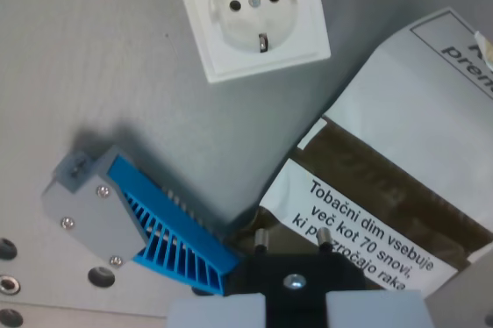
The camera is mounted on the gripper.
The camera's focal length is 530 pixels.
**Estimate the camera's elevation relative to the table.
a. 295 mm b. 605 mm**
a

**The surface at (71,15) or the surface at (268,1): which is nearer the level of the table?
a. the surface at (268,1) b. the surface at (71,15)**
b

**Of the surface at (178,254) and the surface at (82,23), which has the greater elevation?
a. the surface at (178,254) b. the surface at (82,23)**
a

